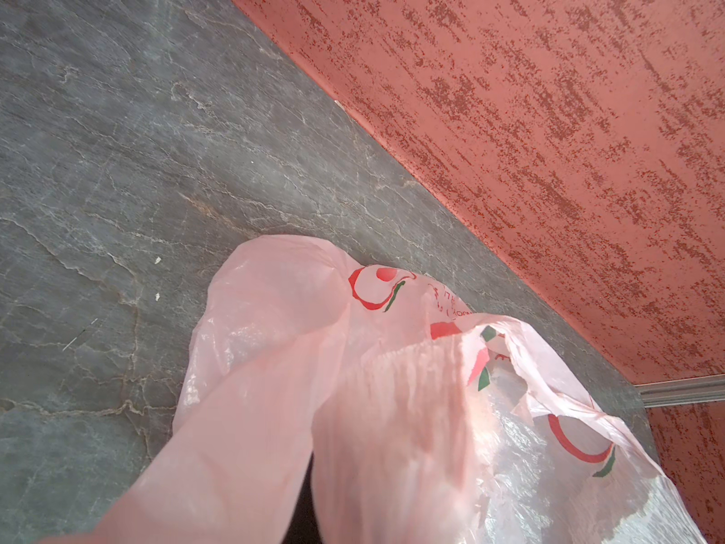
Prompt: how far the surface at (x=20, y=64) from the surface at (x=684, y=84)
(in millimeters)
Response: 669

Prompt: how far away is the surface at (x=671, y=251) from the camera in this shot
(in millimeters)
Response: 528

Prompt: The surface at (x=684, y=84) — depth in millimeters?
Response: 389

Prompt: Which is farther away in this picture, the surface at (x=459, y=275) or the surface at (x=630, y=342)?
Response: surface at (x=630, y=342)

Prompt: How distant is the surface at (x=303, y=73) from the surface at (x=671, y=251) in millimeters?
Response: 628

